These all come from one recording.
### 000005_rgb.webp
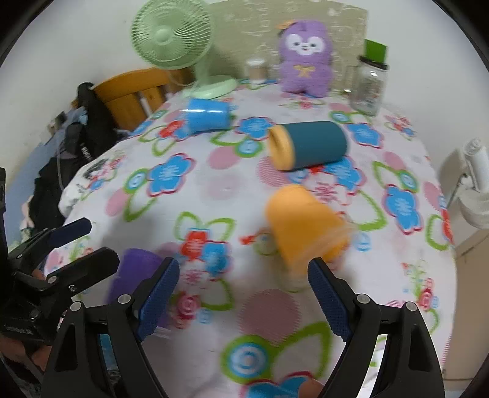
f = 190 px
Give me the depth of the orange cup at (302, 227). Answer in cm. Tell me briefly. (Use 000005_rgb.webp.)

Somewhere near 14.3 centimetres.

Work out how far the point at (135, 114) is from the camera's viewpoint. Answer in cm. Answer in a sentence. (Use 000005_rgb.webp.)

It's about 72.0 centimetres away.

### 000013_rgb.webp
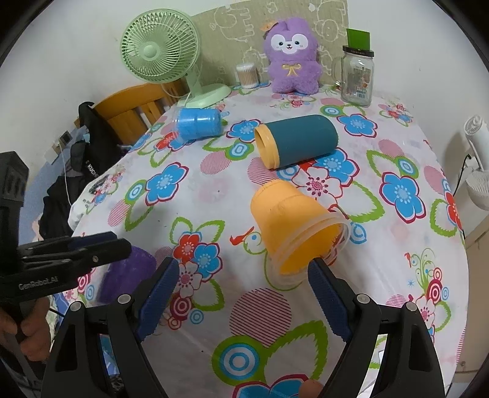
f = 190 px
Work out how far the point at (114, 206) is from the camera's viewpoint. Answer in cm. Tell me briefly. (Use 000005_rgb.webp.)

About 26.7 centimetres.

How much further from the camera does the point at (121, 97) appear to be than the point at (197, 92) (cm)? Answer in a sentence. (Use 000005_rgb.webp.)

I'd say 19.5 centimetres.

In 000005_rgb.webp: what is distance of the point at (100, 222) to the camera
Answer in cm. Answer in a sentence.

It's roughly 25.4 centimetres from the lens.

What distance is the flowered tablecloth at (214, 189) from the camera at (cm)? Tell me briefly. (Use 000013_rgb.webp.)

About 26.2 centimetres.

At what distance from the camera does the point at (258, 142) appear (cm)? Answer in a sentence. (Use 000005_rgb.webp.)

That's 29.8 centimetres.

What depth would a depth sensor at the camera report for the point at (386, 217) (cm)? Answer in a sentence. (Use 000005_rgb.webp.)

That's 19.7 centimetres.

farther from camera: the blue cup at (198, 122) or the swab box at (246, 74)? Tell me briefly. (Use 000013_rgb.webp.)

The swab box, by depth.

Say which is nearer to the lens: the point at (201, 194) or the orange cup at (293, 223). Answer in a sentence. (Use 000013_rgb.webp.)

The closer one is the orange cup at (293, 223).

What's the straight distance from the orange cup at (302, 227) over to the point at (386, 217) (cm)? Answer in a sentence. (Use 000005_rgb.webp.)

I get 15.3 centimetres.

